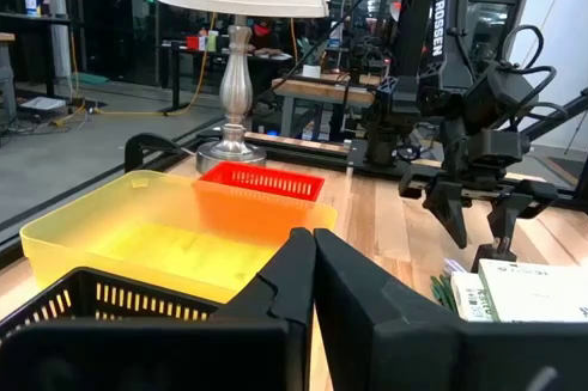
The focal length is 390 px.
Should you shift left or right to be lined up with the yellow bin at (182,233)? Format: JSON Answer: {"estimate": "left"}
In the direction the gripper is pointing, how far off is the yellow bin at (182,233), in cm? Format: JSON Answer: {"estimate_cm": 32.8}
